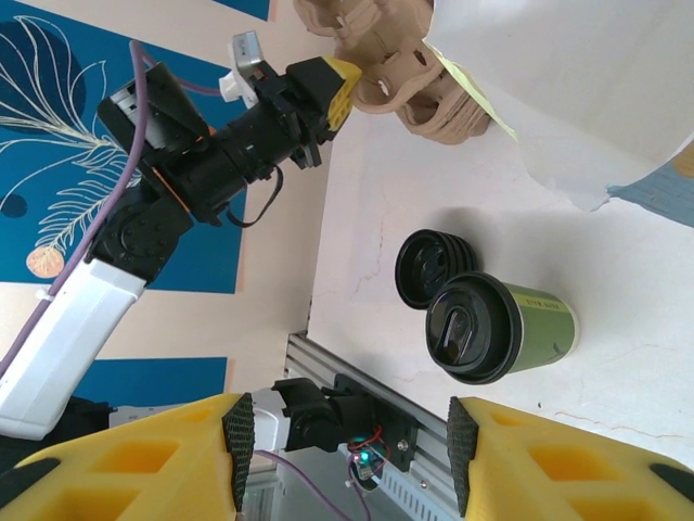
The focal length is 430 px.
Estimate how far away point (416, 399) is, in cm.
54.1
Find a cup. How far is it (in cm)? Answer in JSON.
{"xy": [492, 328], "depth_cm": 30.7}
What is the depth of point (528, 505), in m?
0.06
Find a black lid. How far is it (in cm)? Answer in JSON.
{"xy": [473, 315], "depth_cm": 32.3}
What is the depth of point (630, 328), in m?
0.34
